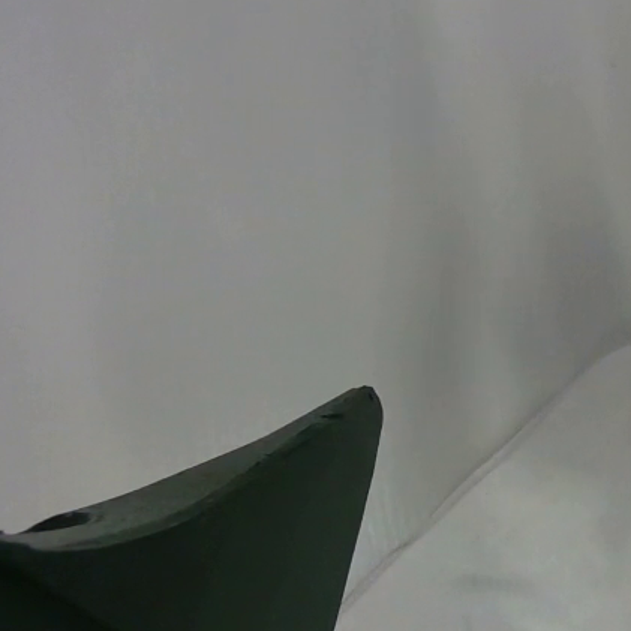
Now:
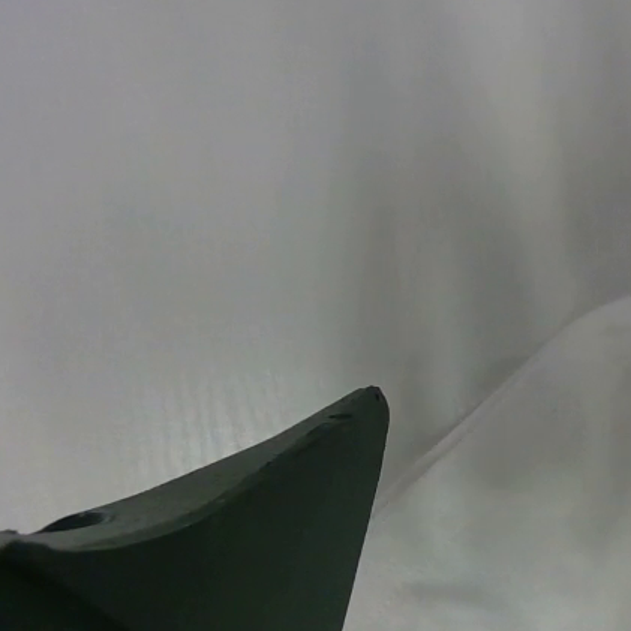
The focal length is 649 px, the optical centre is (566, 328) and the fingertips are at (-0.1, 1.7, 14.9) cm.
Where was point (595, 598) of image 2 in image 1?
[618, 591]
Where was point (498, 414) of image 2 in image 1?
[535, 437]
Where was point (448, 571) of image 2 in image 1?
[498, 566]
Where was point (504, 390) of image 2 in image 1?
[541, 416]
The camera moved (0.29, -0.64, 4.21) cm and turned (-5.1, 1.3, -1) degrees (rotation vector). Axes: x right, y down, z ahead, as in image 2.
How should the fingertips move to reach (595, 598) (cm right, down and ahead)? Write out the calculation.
Match in image 1: (618, 591)
Lens distortion: small
Without the rotation = (618, 591) rotated by (5.1, -1.3, 1) degrees = (598, 526)
Parallax in y = 526 - 598 = -72 px
Pixels from centre = 526 - 328 = 198 px
Depth = (focal length · move down - pixels from centre · move ahead) / parallax = (649 · (-0.64) - 198 · 4.21) / (-72) = (-415.36 - 833.58) / (-72) = -1248.94 / (-72) = 17.3 cm
Right of the camera = (x - centre x) · depth / focal length = (595 - 566) · 17.3 / 649 = 0.8 cm
Down from the camera = (y - centre y) · depth / focal length = (598 - 328) · 17.3 / 649 = 7.2 cm
From the fingertips = (right, down, depth) - fingertips = (0.8, 7.2, 17.3) - (-0.1, 1.7, 14.9) = (0.9, 5.5, 2.4) cm
Between the fingers? no
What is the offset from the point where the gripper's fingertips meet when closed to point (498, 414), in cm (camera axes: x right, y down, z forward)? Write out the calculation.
Match in image 1: (535, 437)
Lens distortion: small
Without the rotation = (535, 437) rotated by (5.1, -1.3, 1) degrees = (519, 378)
Parallax in y = 378 - 414 = -36 px
Pixels from centre = 378 - 328 = 50 px
Depth = (focal length · move down - pixels from centre · move ahead) / parallax = (649 · (-0.64) - 50 · 4.21) / (-36) = (-415.36 - 210.5) / (-36) = -625.86 / (-36) = 17.4 cm
Right of the camera = (x - centre x) · depth / focal length = (498 - 566) · 17.4 / 649 = -1.8 cm
Down from the camera = (y - centre y) · depth / focal length = (414 - 328) · 17.4 / 649 = 2.3 cm
From the fingertips = (right, down, depth) - fingertips = (-1.8, 2.3, 17.4) - (-0.1, 1.7, 14.9) = (-1.7, 0.6, 2.5) cm
Between the fingers? no
